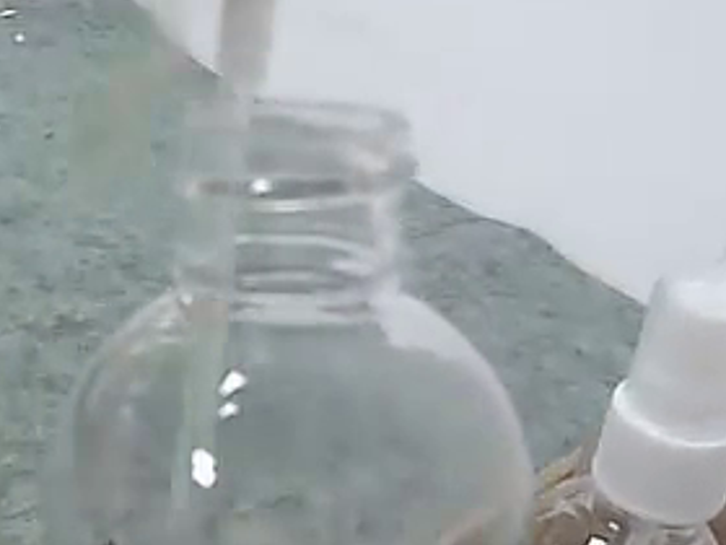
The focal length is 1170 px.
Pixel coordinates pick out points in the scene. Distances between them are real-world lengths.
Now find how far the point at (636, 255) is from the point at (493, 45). Approximately 12.0 centimeters.
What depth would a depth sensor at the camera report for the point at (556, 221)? Approximately 57.1 centimeters.
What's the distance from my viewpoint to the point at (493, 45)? Approximately 57.0 centimeters.
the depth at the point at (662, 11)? Approximately 51.0 centimeters.
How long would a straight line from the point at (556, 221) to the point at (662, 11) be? Approximately 10.9 centimeters.
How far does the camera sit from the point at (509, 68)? Approximately 56.8 centimeters.
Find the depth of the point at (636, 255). Approximately 54.9 centimeters.
